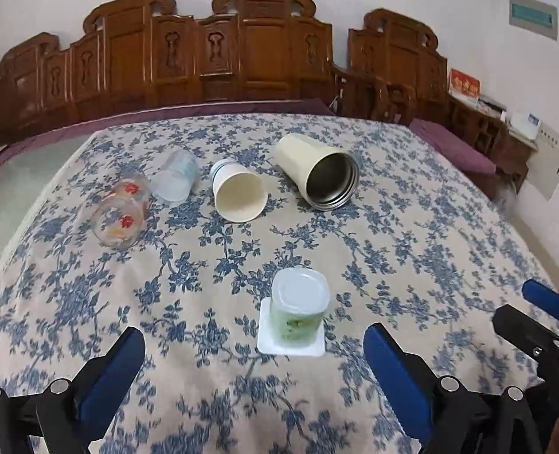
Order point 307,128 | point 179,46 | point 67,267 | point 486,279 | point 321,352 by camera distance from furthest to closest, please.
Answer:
point 179,46, point 307,128, point 486,279, point 67,267, point 321,352

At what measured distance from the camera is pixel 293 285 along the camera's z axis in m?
0.213

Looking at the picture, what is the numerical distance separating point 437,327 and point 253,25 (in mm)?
1441

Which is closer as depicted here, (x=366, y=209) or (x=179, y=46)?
(x=366, y=209)

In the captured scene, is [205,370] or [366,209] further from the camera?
[366,209]

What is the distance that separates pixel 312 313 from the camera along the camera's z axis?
0.196 meters

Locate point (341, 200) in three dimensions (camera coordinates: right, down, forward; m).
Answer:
(0.094, -0.040, 0.403)

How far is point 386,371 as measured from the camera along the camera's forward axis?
88 millimetres

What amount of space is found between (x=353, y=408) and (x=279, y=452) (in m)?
0.074

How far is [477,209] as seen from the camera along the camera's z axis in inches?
18.57

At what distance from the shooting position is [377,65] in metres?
1.275

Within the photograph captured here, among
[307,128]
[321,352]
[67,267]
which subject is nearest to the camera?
[321,352]

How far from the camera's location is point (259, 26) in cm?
110.5

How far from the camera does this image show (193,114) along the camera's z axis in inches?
42.26

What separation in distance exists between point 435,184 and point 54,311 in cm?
69.0

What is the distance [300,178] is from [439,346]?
27.1 cm

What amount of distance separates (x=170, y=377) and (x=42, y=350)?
154 millimetres

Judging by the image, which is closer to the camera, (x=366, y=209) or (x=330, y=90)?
(x=366, y=209)

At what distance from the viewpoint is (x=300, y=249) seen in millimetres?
330

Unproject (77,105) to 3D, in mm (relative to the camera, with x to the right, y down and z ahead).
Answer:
(-1069, -699, 1073)

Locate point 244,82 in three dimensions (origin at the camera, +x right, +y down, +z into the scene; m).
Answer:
(-0.159, -0.731, 1.224)

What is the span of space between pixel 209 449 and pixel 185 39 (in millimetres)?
1504

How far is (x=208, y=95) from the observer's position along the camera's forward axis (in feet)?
3.999
